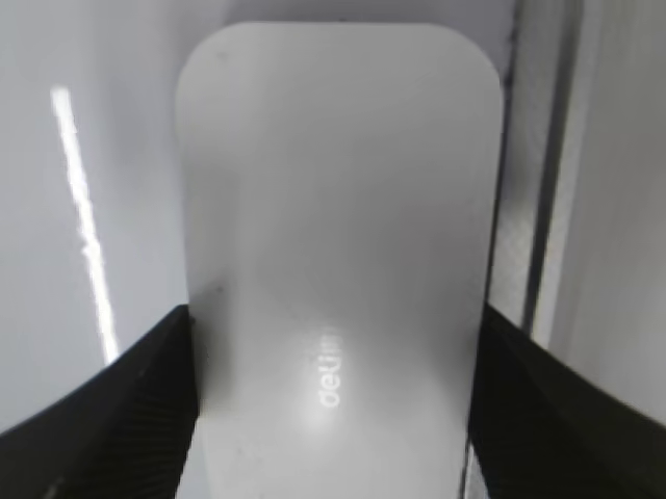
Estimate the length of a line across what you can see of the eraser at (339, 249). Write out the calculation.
Physical size ≈ 6.3 cm
Edges: (186, 249), (488, 249)
Size in the image = 488 - 186 = 302 px
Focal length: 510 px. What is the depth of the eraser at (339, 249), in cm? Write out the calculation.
Depth = focal length × physical size / size in the image = 510 × 6.3 / 302 = 10.6 cm
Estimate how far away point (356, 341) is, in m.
0.110
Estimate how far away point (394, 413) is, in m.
0.115
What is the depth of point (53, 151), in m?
0.146
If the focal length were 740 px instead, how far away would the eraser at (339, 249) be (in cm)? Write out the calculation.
Depth = focal length × physical size / size in the image = 740 × 6.3 / 302 = 15.4 cm
